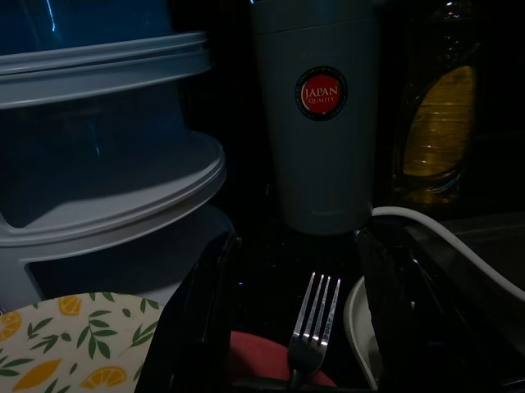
Discarding the one that sits lower in the picture, which of the fork near [307, 348] or the round red sticker near [321, 86] is kept?
1. the fork 2. the round red sticker
Answer: 2
If the photo were a map with north at the top, would the round red sticker near [321, 86] be north of the fork near [307, 348]?
1. no 2. yes
Answer: 2
